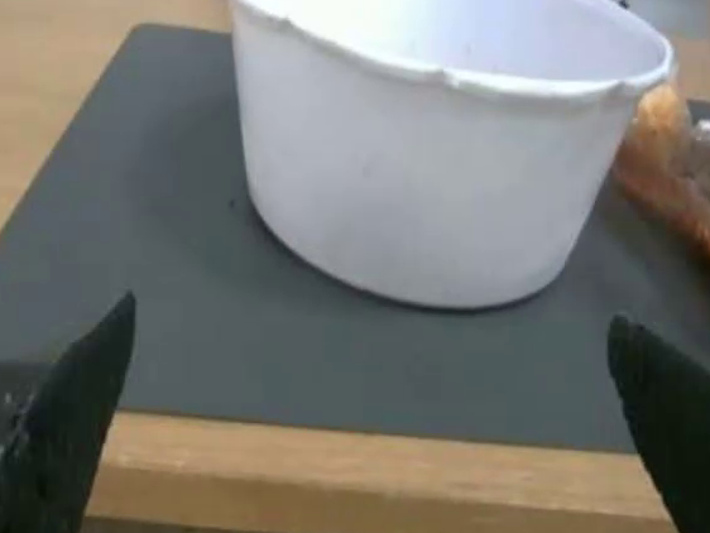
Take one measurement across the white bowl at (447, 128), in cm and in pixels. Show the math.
Real size ~ 17.6 cm
Opposite edges: (235, 68), (605, 174)
Apparent size = sqrt((605 - 235)**2 + (174 - 68)**2) = 385 px
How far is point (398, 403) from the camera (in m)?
0.249
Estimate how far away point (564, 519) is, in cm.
22.6
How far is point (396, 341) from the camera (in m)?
0.274
